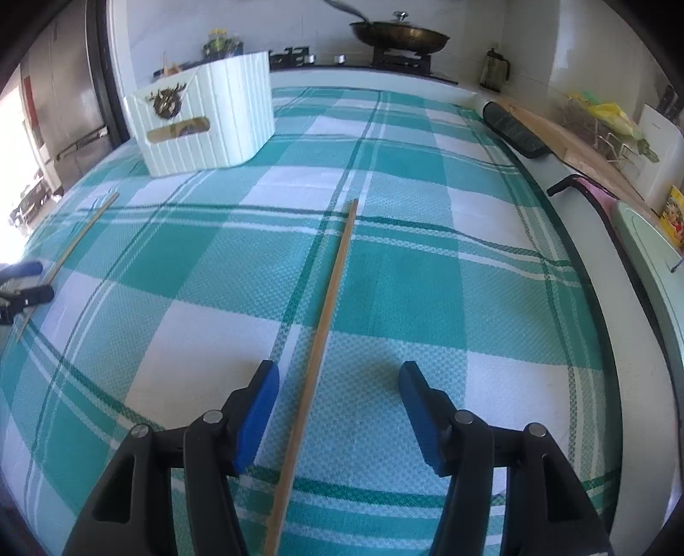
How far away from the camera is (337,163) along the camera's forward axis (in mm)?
244

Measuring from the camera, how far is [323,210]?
0.197m

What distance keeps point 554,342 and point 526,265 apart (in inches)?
2.61

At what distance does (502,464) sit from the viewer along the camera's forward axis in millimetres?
58

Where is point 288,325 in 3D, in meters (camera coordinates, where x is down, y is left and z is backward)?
(0.016, 0.026, -0.139)

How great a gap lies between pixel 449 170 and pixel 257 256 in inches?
8.70

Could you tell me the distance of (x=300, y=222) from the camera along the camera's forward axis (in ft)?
0.615

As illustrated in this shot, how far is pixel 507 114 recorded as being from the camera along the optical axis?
28.5 centimetres

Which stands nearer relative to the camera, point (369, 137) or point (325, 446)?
point (325, 446)

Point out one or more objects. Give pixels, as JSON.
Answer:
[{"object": "sink", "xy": [649, 265]}, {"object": "pan", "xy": [400, 36]}, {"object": "cutting board", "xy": [568, 137]}]

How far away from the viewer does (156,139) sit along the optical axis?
0.208m

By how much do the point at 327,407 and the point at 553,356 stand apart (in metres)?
0.140

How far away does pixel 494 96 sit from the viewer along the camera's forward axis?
444mm

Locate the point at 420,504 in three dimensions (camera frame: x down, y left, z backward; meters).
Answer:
(0.092, -0.036, -0.085)

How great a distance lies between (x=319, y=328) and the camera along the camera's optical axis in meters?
0.137

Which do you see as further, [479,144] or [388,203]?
[479,144]

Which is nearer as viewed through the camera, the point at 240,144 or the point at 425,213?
the point at 425,213

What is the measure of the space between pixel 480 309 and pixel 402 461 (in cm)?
9.8
